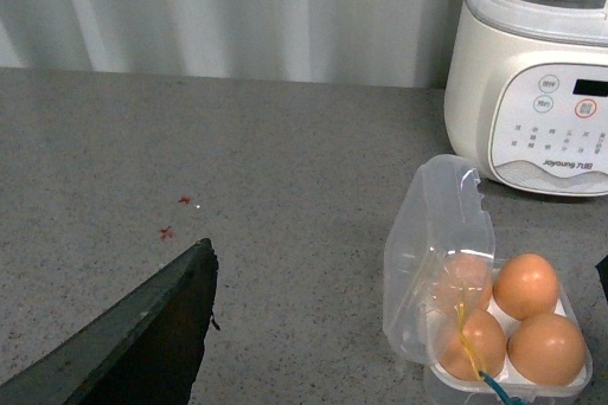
<question>I'm trying to aim at the egg near (548, 346) — tell me the sideways and up/down shift.</question>
<answer>9.7 cm right and 16.2 cm down</answer>
<question>how much left or right till im lined up with the lid near (442, 227)</question>
<answer>3.0 cm right</answer>
<question>Would a 30 cm advance of the TCP along its approach vector fall short of the lid near (442, 227)?</question>
<answer>no</answer>
<question>depth of the egg near (548, 346)</question>
<answer>27.3 cm</answer>
